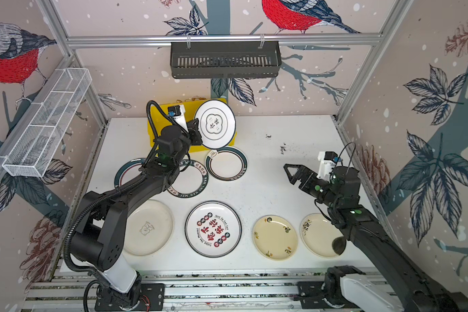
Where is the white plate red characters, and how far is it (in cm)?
(213, 229), 87.8 cm
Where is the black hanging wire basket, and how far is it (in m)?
(261, 58), 0.979 m
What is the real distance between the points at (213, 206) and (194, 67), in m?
0.593
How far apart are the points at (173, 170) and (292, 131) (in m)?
0.738
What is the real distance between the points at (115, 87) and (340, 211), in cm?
103.0
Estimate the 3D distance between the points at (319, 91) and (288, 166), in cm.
57.4
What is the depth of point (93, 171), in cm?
105.7
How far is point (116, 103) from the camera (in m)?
1.229
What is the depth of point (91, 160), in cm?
115.3
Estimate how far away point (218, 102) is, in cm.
91.6
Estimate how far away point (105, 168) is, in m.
1.055
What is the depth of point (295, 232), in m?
0.865
